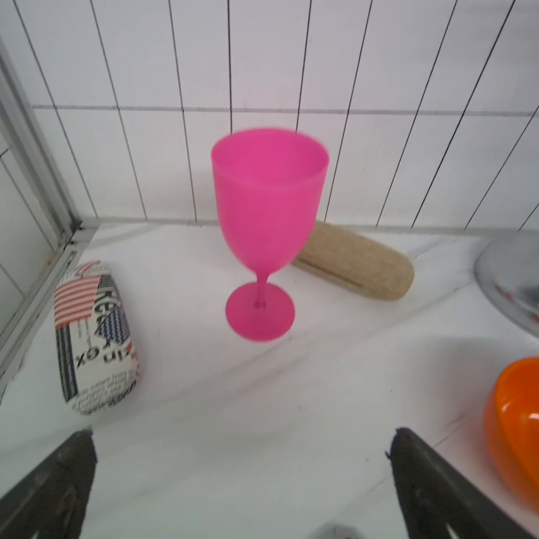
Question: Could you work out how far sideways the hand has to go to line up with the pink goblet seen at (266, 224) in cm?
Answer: 2.1 cm right

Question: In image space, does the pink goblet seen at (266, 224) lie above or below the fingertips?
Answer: above

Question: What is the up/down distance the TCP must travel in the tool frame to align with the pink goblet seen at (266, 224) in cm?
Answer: 2.5 cm up

